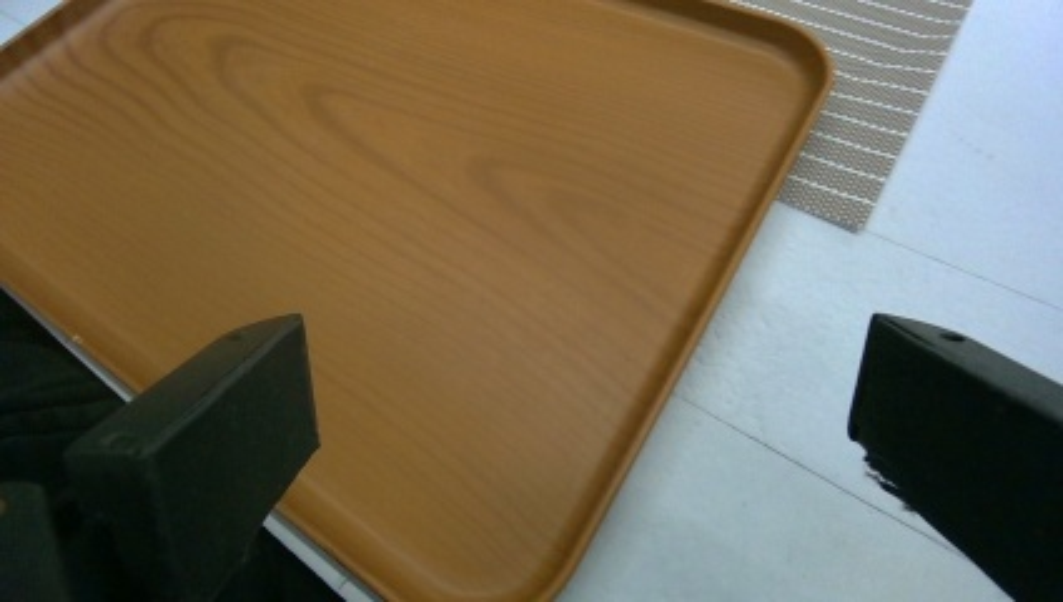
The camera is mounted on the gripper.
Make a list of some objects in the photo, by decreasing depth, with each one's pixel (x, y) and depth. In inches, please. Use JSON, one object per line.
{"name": "gray woven placemat", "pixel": [886, 53], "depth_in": 9.3}
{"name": "brown wooden tray", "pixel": [502, 234], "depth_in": 8.3}

